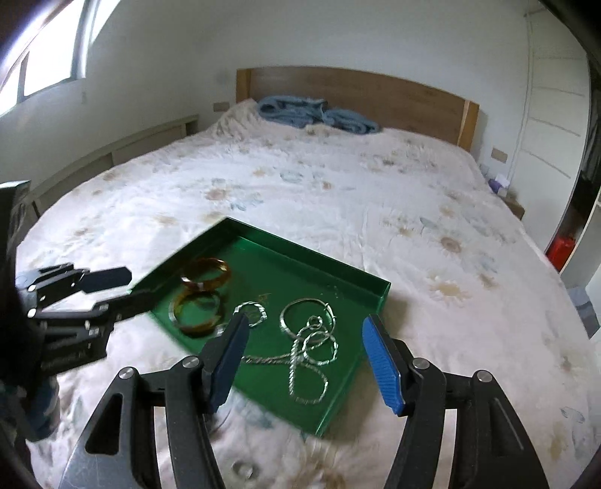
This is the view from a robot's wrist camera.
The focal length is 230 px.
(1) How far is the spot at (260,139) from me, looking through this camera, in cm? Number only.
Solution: 109.7
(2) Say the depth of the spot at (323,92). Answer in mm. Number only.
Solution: 1354
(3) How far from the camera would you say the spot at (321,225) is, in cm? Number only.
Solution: 45.5
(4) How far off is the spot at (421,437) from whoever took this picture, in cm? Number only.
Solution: 4.2
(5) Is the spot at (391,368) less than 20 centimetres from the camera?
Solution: yes
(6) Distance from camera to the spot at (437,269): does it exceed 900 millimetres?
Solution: no
